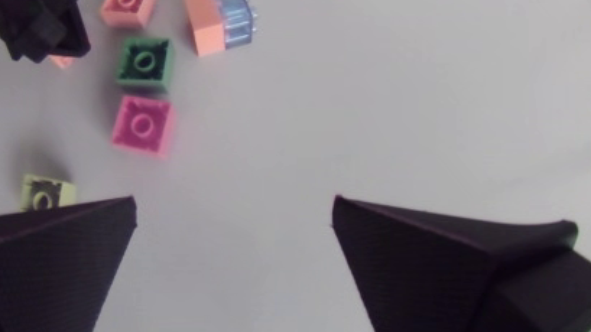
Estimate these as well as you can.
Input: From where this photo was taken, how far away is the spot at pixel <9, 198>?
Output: 17 cm
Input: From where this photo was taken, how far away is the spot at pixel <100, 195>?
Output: 18 cm
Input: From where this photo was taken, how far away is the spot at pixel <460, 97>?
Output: 23 cm
